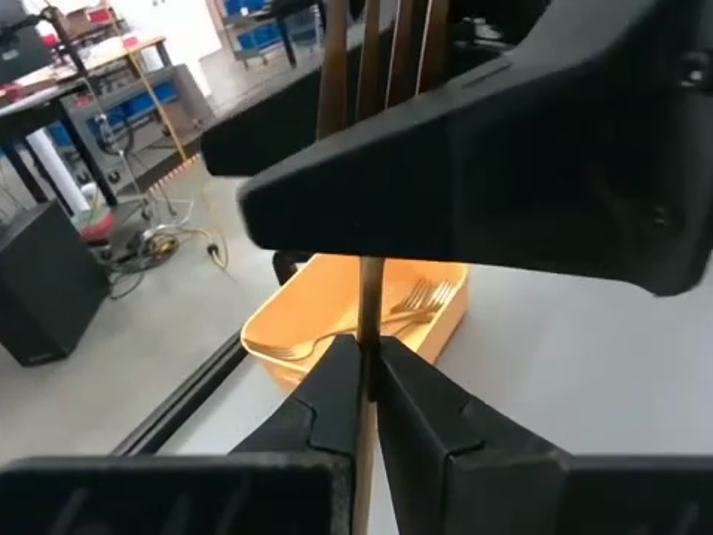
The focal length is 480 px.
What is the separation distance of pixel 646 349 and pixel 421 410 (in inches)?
14.90

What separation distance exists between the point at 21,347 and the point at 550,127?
2575 mm

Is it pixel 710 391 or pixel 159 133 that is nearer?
pixel 710 391

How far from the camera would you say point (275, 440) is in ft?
0.20

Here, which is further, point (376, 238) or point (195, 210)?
point (195, 210)

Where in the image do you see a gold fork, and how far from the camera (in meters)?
(370, 297), 0.099 meters

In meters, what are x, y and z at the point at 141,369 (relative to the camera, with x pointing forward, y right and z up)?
(1.963, -0.907, -0.430)

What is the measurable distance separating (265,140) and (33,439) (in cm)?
215.9

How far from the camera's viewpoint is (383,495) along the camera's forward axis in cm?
33.6

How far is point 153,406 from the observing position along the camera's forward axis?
1.75 m

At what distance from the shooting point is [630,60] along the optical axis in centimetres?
7.3

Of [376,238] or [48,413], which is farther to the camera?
[48,413]

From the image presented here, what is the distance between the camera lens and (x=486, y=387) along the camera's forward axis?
0.39m

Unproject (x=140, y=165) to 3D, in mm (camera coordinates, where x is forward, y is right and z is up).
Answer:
(3987, -1849, 870)

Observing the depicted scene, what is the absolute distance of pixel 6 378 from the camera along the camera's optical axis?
2134 millimetres

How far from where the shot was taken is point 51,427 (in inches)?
70.26

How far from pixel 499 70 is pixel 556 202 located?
0.02 meters

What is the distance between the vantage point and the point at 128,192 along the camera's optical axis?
139.03 inches
